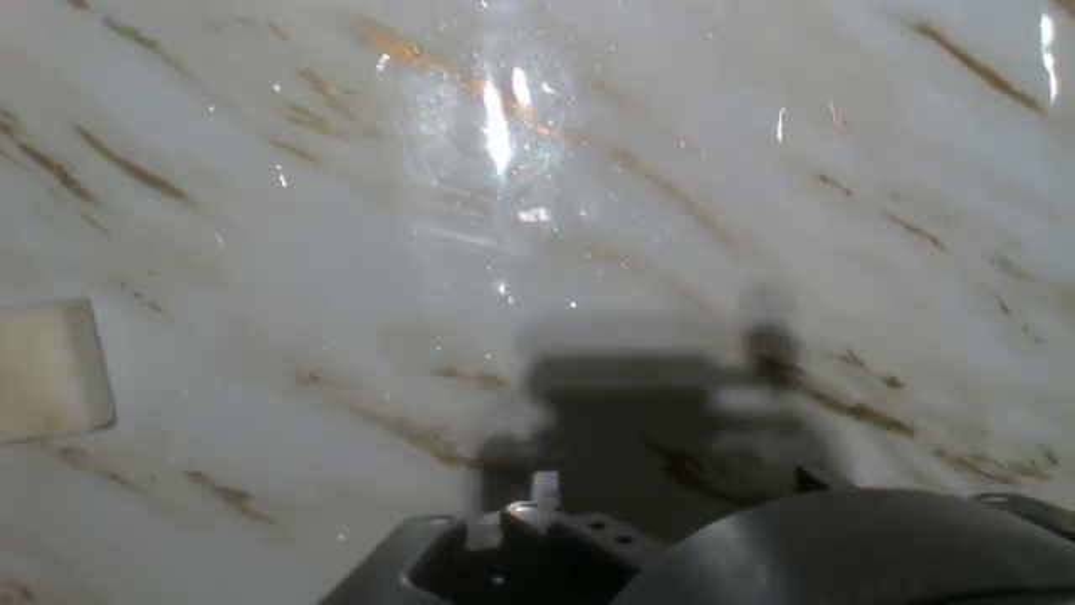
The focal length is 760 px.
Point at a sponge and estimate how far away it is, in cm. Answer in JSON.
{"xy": [49, 370], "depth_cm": 39.0}
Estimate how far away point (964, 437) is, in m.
0.447
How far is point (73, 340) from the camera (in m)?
0.393
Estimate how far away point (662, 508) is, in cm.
44.3
